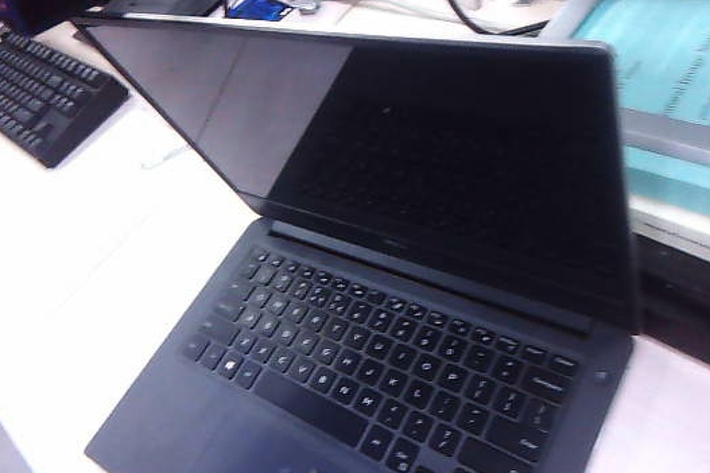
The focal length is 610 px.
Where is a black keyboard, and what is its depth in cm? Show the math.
Pixel: (47, 99)
Opposite edges: (6, 135), (68, 56)
Span in the image = sqrt((68 - 6)^2 + (135 - 56)^2) = 100 px
Real span: about 13.3 cm
Distance from the camera = focal length * real span / span in the image = 610 * 13.3 / 100 = 81.1 cm
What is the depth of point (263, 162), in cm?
40.8
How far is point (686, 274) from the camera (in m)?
0.34
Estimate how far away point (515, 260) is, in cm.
35.4
